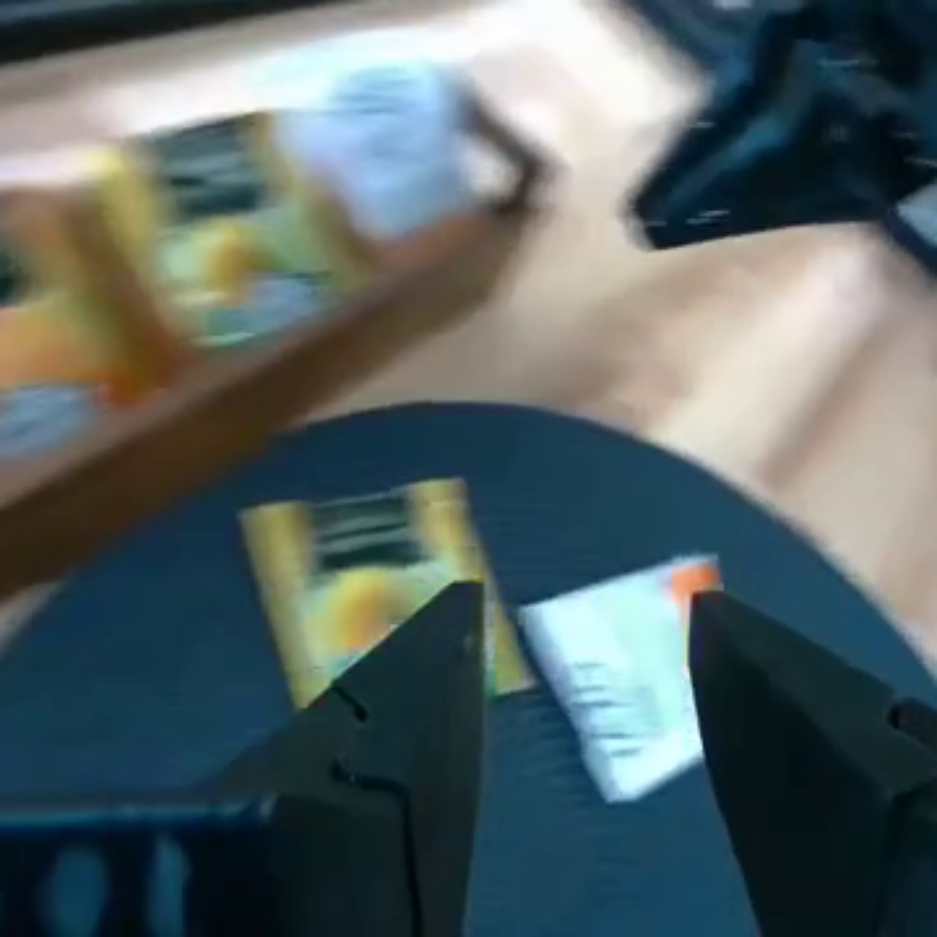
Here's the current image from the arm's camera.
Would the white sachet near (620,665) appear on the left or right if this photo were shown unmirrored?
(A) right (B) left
A
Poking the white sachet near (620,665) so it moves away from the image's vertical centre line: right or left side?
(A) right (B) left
B
